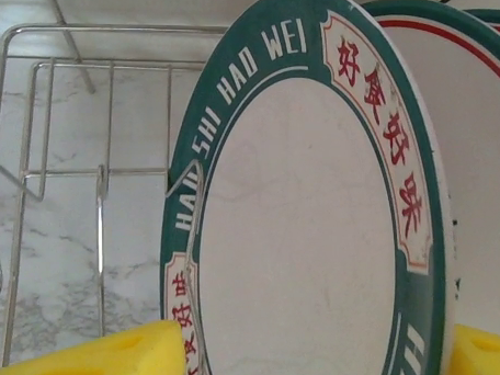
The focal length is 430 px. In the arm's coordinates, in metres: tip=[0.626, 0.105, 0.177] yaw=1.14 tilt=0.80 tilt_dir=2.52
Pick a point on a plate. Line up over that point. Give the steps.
Plate: pixel (308, 239)
Spot straight below the gripper: (277, 341)
Gap right in the image ≈ 0.006 m
Gap up in the image ≈ 0.030 m
Image right, in the arm's axes = (cos(yaw), sin(yaw)) = (cos(1.14), sin(1.14)) = (0.418, 0.909)
Image up, in the arm's axes = (-sin(yaw), cos(yaw)) = (-0.909, 0.418)
Move = gap right × image right + gap up × image up = 0.006 × (0.418, 0.909) + 0.030 × (-0.909, 0.418) = (-0.025, 0.018) m
Goal = tip + move = (0.626, 0.105) + (-0.025, 0.018) = (0.601, 0.123) m
Distance to move = √((-0.025)² + 0.018²) = 0.031 m
Lined up before moving (within 0.02 m)? 0.031 ≥ 0.02, so no
